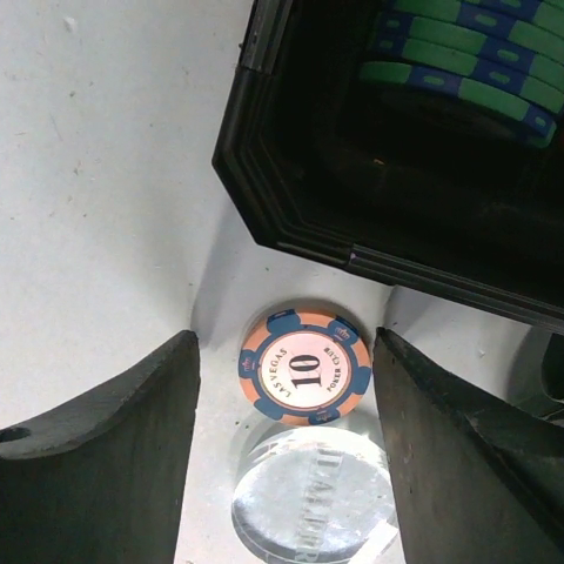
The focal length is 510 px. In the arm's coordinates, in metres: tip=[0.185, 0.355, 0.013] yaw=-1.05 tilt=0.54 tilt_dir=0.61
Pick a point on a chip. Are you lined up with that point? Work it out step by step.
Chip: pixel (306, 370)
Going straight down, the gripper lands at: (285, 342)
Gap right in the image ~ 0.007 m
Gap up in the image ~ -0.011 m
Image right, in the arm's axes = (cos(yaw), sin(yaw)) = (cos(-1.05), sin(-1.05)) = (0.498, -0.867)
Image up, in the arm's axes = (-sin(yaw), cos(yaw)) = (0.867, 0.498)
Move = gap right * image right + gap up * image up = 0.007 * (0.498, -0.867) + (-0.011) * (0.867, 0.498) = (-0.006, -0.012) m
New position = tip + move = (0.185, 0.355) + (-0.006, -0.012) = (0.179, 0.343) m
Length of the move = sqrt((-0.006)**2 + (-0.012)**2) = 0.013 m
Lined up (within 0.02 m)? 0.013 < 0.02, so yes
